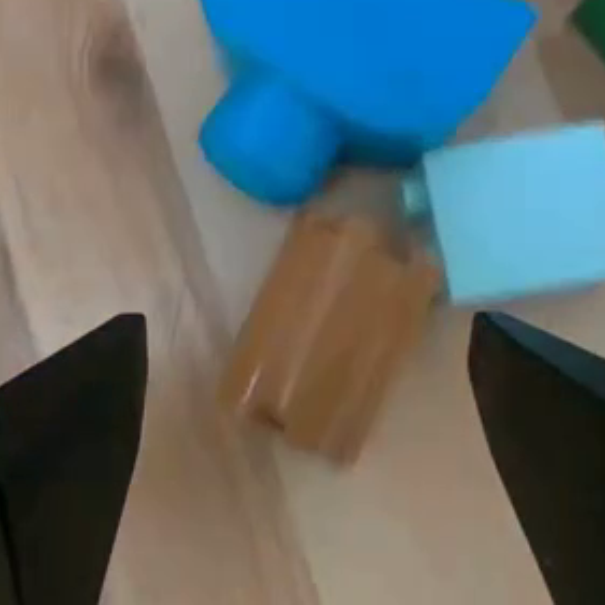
The width across the brown brick at (319, 332) works out to 30 millimeters.
A string stretched from the brown brick at (319, 332) to the pale blue brick at (524, 212) would measure 50 millimeters.
